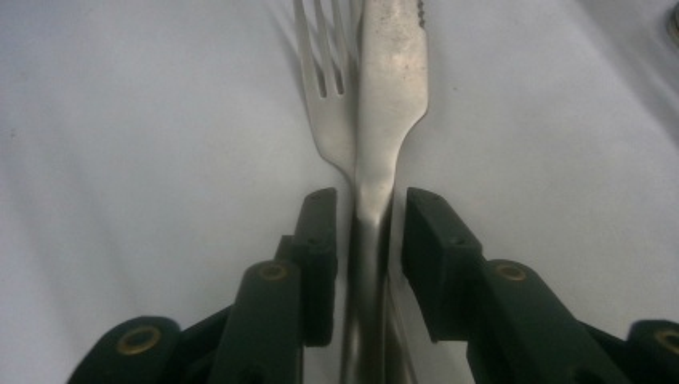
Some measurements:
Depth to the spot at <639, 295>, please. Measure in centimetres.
10.7 cm
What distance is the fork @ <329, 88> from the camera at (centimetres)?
11.9 cm
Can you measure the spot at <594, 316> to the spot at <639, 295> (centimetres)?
1.5 cm
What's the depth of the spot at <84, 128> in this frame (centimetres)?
12.2 cm
